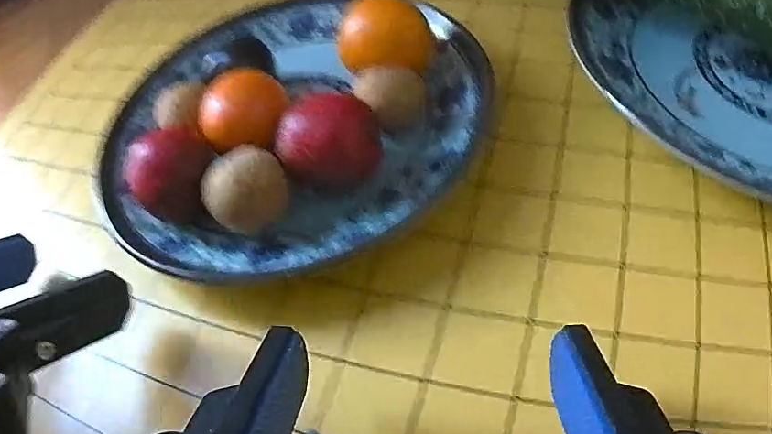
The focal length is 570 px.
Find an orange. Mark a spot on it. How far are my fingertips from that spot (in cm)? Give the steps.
Where the fingertips would meet: at (436, 348), depth ≈ 12.9 cm
Orange: at (382, 30), depth ≈ 18.8 cm
Forward = object depth - fingertip depth = 18.8 - 12.9 = 5.9 cm
Right of the fingertips ≈ -1.8 cm
Down from the fingertips ≈ -9.2 cm
Total distance = √(forward² + right² + down²) = √(5.9² + (-1.8)² + (-9.2)²) = 11.1 cm
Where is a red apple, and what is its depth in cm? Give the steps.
Position in the image: (326, 146)
Edges: (276, 141), (380, 141)
Apparent span = 380 - 276 = 104 px
Actual span ≈ 3.1 cm
Depth = focal length × actual span / apparent span = 570 × 3.1 / 104 = 17.0 cm
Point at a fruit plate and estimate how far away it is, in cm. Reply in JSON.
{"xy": [320, 228], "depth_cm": 16.8}
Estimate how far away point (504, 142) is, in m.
0.192
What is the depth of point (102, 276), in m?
0.135
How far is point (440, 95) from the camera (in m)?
0.199
